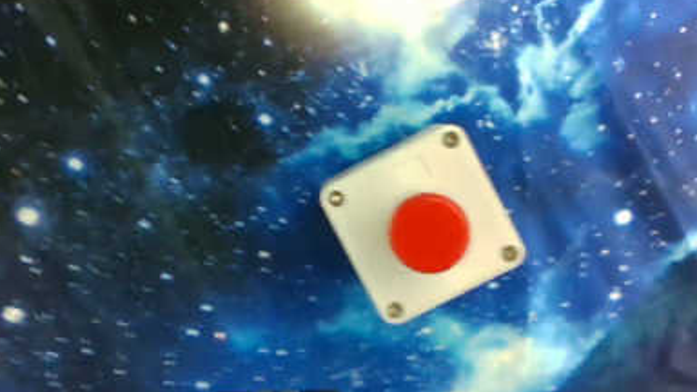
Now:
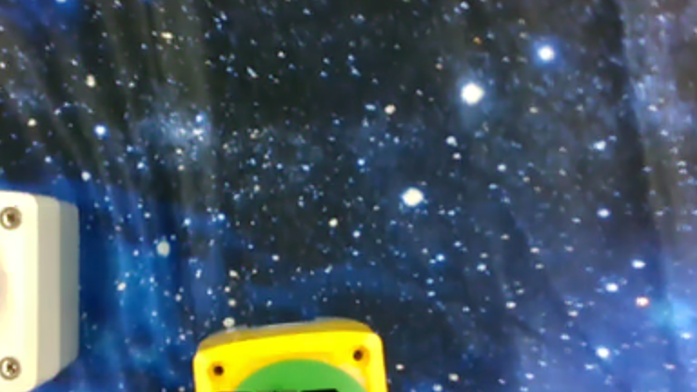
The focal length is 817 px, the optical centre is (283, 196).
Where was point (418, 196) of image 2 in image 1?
[8, 309]
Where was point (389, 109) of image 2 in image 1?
out of view
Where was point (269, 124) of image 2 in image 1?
out of view
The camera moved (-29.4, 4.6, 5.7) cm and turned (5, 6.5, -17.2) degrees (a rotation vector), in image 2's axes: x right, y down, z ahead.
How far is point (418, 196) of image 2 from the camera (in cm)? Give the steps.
In image 1: (8, 309)
Lens distortion: small
With the camera's turn undone = (8, 309) rotated by (-5, -6.5, 17.2) degrees = (-136, 282)
Disparity in x = -136 - 418 = -554 px
Pixels from centre = -136 - 283 = -419 px
Depth = (focal length * move right - pixels from centre * move ahead) / disparity = (817 * (-29.4) - (-419) * 5.7) / (-554) = (-24019.8 - (-2388.3)) / (-554) = -21631.5 / (-554) = 39.0 cm
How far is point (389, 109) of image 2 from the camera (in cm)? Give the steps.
In image 1: out of view, so can't triangulate
Estimated depth ~ 39.0 cm
